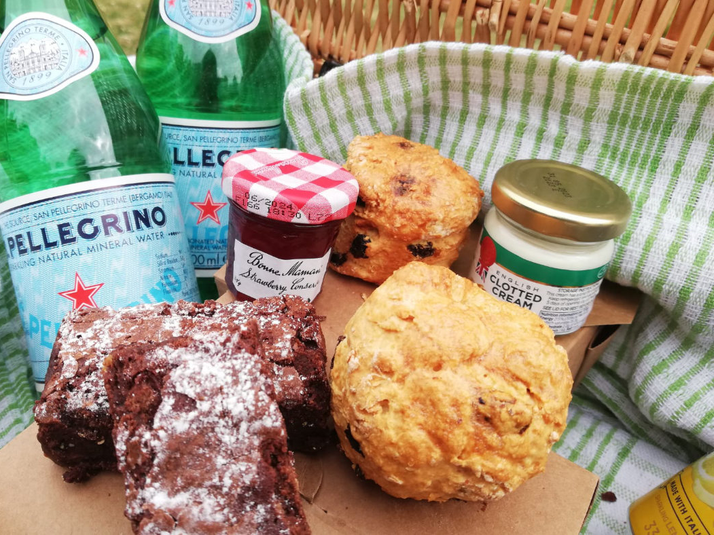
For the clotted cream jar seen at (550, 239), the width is 42 mm.
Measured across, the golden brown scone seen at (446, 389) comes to 61 mm.
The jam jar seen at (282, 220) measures 48 mm across.
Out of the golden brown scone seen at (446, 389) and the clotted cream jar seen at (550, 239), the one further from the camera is the clotted cream jar.
